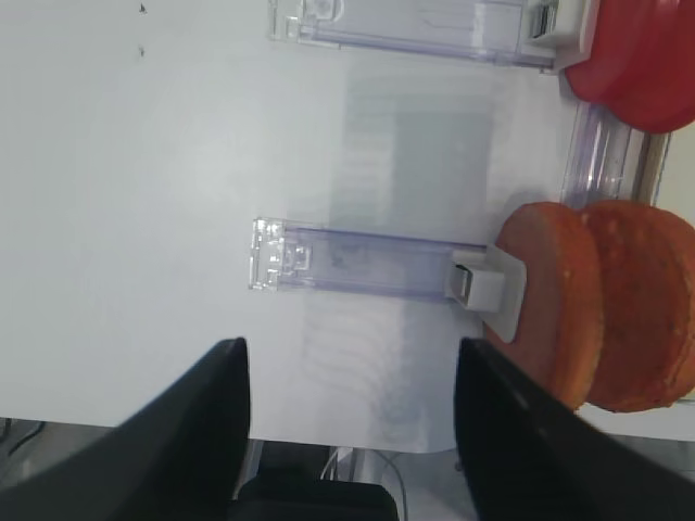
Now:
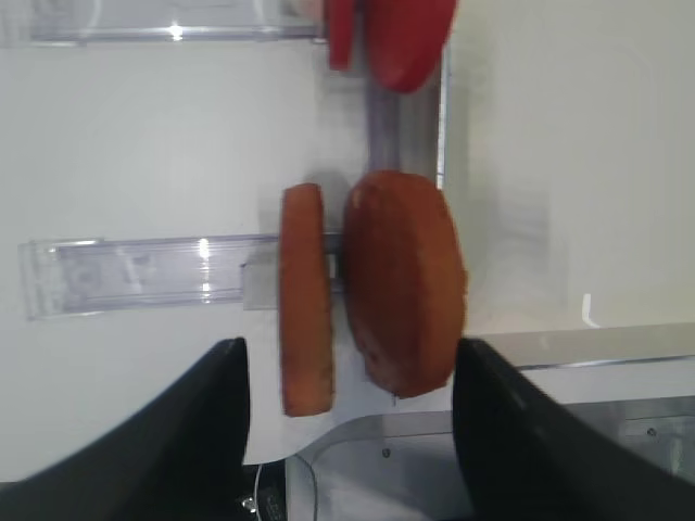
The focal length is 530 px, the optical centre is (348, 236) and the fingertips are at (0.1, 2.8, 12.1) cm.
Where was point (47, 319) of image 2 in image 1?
[262, 290]
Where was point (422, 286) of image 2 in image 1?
[689, 311]
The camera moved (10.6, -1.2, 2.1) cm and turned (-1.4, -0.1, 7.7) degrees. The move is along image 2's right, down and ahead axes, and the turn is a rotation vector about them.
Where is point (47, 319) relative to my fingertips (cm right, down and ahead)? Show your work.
Match in image 1: (262, 290)
Lens distortion: small
Without the rotation = (262, 290) rotated by (1.4, 0.1, -7.7) degrees = (270, 288)
Parallax in x = 270 − 47 = 223 px
Pixels from centre = 270 − 348 = -78 px
Depth = (focal length × move right − pixels from centre × move ahead) / parallax = (530 × 10.6 − (-78) × 2.1) / 223 = (5618 − (-163.8)) / 223 = 5781.8 / 223 = 25.9 cm
Right of the camera ≈ -14.5 cm
Down from the camera ≈ 4.0 cm
Offset = (right, down, depth) − fingertips = (-14.5, 4.0, 25.9) − (0.1, 2.8, 12.1) = (-14.6, 1.2, 13.8) cm
Between the fingers? no
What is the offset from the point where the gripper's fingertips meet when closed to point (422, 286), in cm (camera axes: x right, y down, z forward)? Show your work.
Match in image 1: (689, 311)
Lens distortion: small
Without the rotation = (689, 311) rotated by (1.4, 0.1, -7.7) degrees = (696, 252)
Parallax in x = 696 − 422 = 274 px
Pixels from centre = 696 − 348 = 348 px
Depth = (focal length × move right − pixels from centre × move ahead) / parallax = (530 × 10.6 − 348 × 2.1) / 274 = (5618 − 730.8) / 274 = 4887.2 / 274 = 17.8 cm
Right of the camera = (x − centre x) × depth / focal length = (422 − 348) × 17.8 / 530 = 2.5 cm
Down from the camera = (y − centre y) × depth / focal length = (286 − 236) × 17.8 / 530 = 1.7 cm
Offset = (right, down, depth) − fingertips = (2.5, 1.7, 17.8) − (0.1, 2.8, 12.1) = (2.4, -1.1, 5.7) cm
Between the fingers? no
